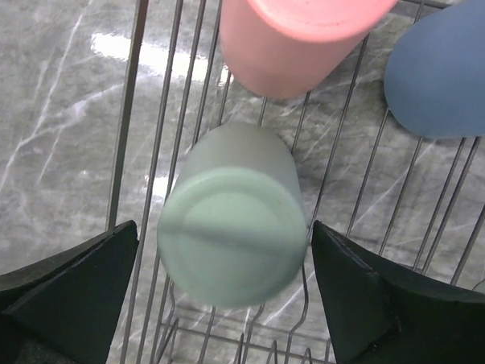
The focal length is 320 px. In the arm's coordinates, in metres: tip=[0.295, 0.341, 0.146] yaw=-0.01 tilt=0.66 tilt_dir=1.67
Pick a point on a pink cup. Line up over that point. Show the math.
Pink cup: at (281, 46)
Going straight down, the gripper lands at: (222, 230)
Offset right in the image ≈ 0.025 m
Offset up in the image ≈ 0.078 m
Image right, in the arm's axes = (cos(yaw), sin(yaw)) = (cos(-0.01), sin(-0.01)) = (1.000, -0.010)
Image up, in the arm's axes = (-sin(yaw), cos(yaw)) = (0.010, 1.000)
Move = offset right · image right + offset up · image up = 0.025 · (1.000, -0.010) + 0.078 · (0.010, 1.000) = (0.026, 0.078) m
Target = tip + move = (0.295, 0.341) + (0.026, 0.078) = (0.321, 0.419) m
Length of the move = √(0.026² + 0.078²) = 0.082 m
Lined up already (within 0.02 m)? 0.082 ≥ 0.02, so no
